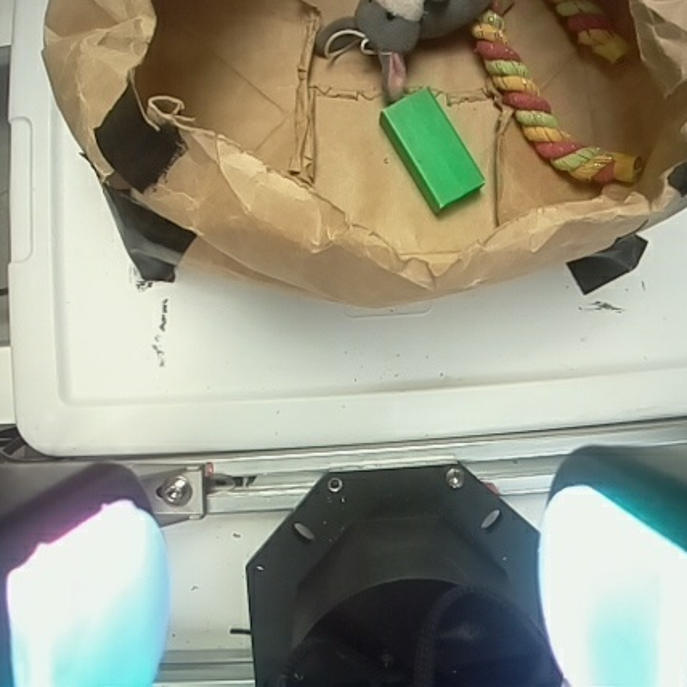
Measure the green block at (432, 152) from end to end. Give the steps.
True span: about 6.1 cm
Opposite edges: (401, 100), (460, 197)
Apparent span = sqrt((460 - 401)^2 + (197 - 100)^2) = 114 px
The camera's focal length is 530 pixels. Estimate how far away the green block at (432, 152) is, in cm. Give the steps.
Distance = focal length * true span / apparent span = 530 * 6.1 / 114 = 28.4 cm
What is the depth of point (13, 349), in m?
0.285
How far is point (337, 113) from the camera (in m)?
0.291
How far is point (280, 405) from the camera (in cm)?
28.1
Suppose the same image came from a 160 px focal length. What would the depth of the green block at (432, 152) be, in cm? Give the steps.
Distance = focal length * true span / apparent span = 160 * 6.1 / 114 = 8.6 cm
